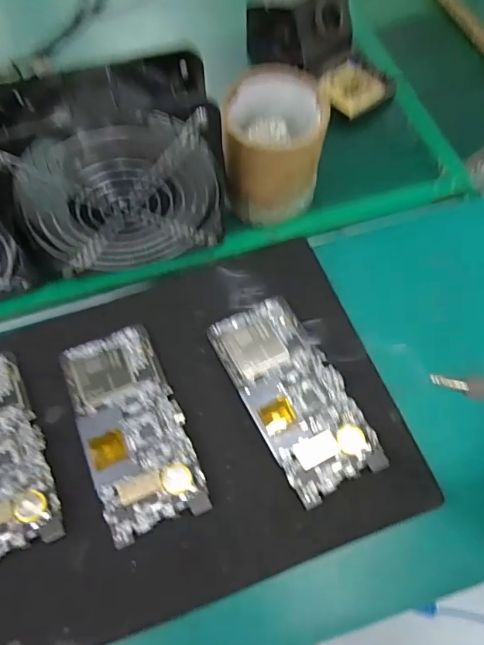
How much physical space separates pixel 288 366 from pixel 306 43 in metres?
0.322

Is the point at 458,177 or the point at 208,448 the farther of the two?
the point at 458,177

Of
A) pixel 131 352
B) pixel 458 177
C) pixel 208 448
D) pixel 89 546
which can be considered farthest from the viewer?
pixel 458 177

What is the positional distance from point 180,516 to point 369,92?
0.437 m

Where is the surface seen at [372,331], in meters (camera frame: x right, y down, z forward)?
(0.121, 0.009, 0.441)

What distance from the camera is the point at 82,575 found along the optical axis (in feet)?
0.952

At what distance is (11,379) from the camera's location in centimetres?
35.7

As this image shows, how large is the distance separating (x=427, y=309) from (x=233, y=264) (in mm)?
179

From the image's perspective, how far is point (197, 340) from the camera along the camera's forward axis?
1.287 feet

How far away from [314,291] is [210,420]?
144 millimetres

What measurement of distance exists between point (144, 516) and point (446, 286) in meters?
0.319

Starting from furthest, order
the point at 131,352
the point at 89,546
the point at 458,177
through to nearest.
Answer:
the point at 458,177 → the point at 131,352 → the point at 89,546

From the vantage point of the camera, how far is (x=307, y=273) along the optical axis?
41.6cm

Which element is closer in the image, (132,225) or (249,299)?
(249,299)

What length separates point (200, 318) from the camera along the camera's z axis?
406 mm

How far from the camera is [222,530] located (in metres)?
0.315

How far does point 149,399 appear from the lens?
13.93 inches

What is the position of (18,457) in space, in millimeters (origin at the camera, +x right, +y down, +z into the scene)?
(-160, 96, 324)

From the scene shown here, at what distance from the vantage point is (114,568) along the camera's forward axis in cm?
29.2

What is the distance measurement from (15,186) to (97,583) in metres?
0.262

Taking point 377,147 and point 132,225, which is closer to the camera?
point 132,225

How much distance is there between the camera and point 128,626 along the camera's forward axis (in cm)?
28.0

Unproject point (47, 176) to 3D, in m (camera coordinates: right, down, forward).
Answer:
(-0.127, -0.094, 0.308)
